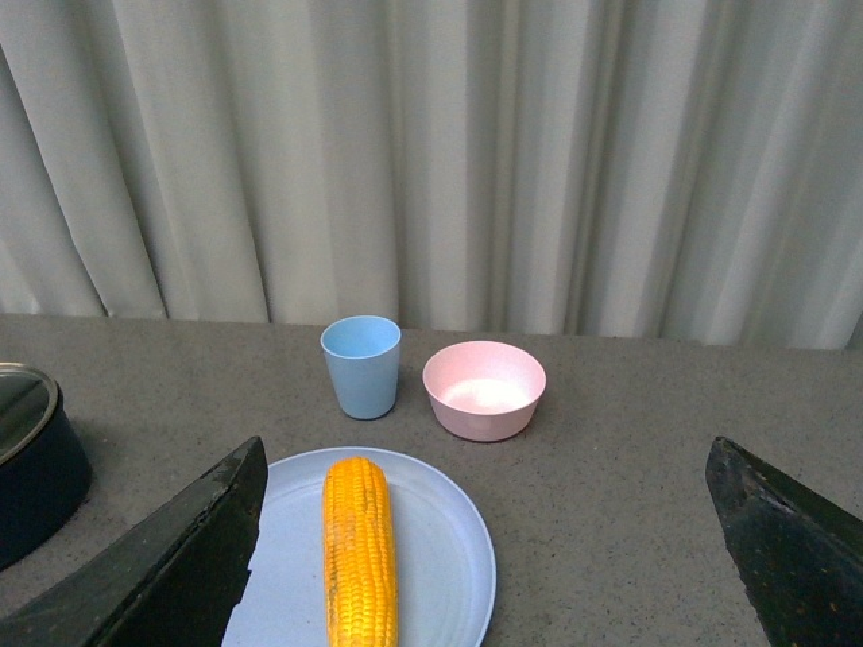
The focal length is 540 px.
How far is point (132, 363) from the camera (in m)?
0.63
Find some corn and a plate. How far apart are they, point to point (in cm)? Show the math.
Corn: pixel (360, 582), depth ≈ 32.5 cm
Plate: pixel (445, 553), depth ≈ 39.0 cm
Gap across the image ≈ 5.4 cm
Depth gap = 39.0 − 32.5 = 6.5 cm
Total distance = √(gap across the image² + depth gap²) = √(5.4² + 6.5²) = 8.5 cm
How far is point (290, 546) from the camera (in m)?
0.40
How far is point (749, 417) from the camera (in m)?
0.53
